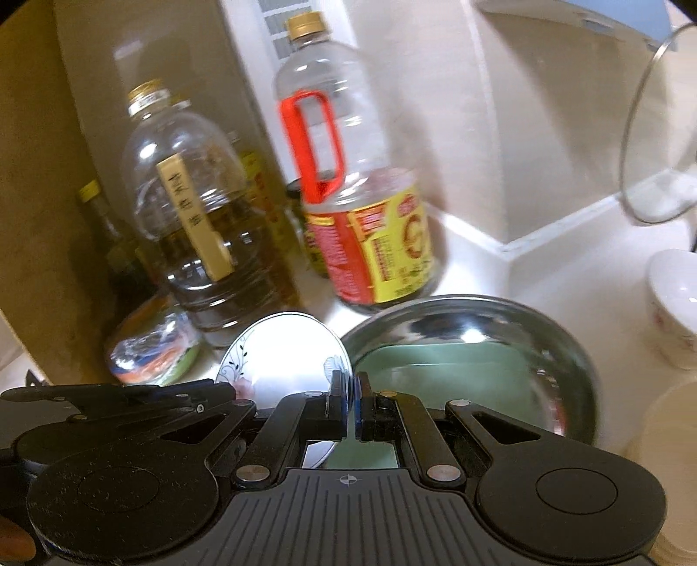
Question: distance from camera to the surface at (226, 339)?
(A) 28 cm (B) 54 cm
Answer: A

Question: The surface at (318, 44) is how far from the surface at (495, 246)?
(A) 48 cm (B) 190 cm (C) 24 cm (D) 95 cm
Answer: C

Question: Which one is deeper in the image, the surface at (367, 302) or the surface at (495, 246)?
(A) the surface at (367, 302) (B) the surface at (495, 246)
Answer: A

